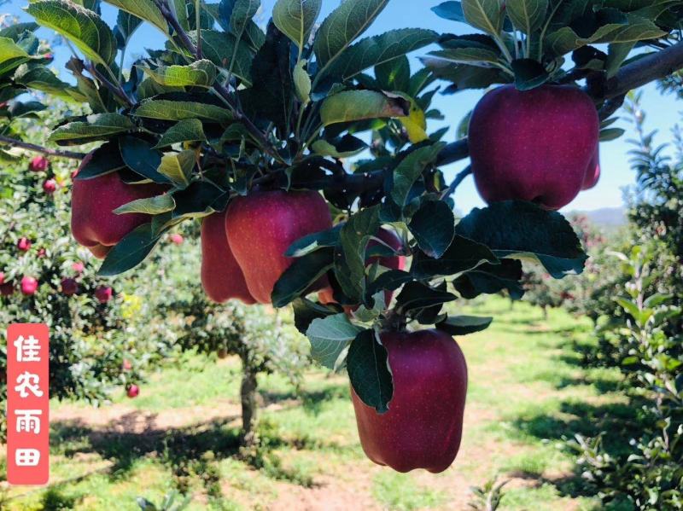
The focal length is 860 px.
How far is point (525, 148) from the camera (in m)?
0.534
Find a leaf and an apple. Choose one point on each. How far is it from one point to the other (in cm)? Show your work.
Leaf: at (527, 235), depth ≈ 48.8 cm
Apple: at (417, 403), depth ≈ 55.9 cm
Offset across the image ≈ 12.2 cm
Depth offset = 55.9 - 48.8 = 7.1 cm
Straight-line distance = sqrt(offset across the image^2 + depth offset^2) = sqrt(12.2^2 + 7.1^2) = 14.1 cm
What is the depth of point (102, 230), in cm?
58.7
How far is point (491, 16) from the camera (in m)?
0.534
